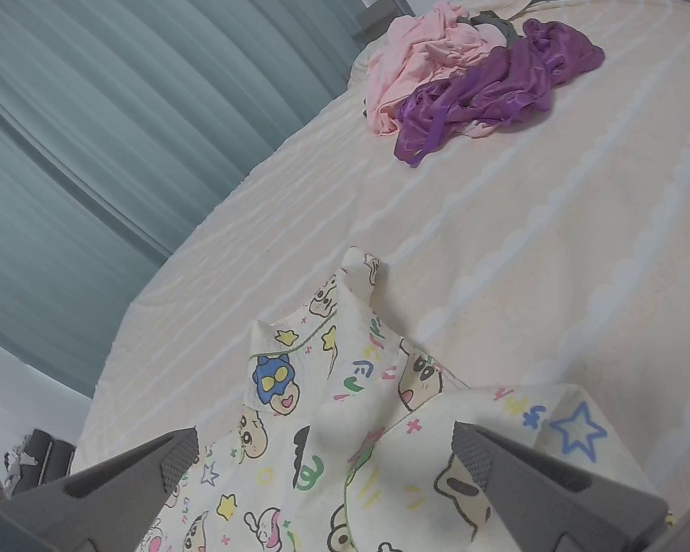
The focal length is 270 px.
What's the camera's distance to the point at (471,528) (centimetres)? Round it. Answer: 8 cm
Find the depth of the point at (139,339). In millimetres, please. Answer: 633 mm
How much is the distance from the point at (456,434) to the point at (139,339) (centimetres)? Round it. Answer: 83 cm
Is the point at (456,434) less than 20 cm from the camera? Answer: Yes
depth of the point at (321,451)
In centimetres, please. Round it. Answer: 12 cm
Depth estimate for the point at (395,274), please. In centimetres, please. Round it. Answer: 23 cm
